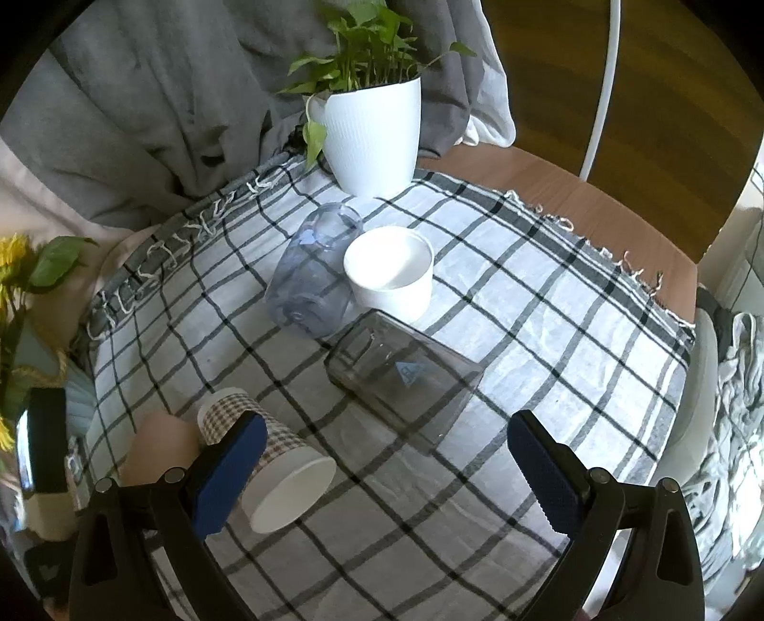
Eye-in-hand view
the white cup near (388,263) real width	7.0 cm
far object the patterned paper cup near (290,477) vs the white pot near (372,126)	The white pot
viewer distance to the white cup near (388,263)	21.8 cm
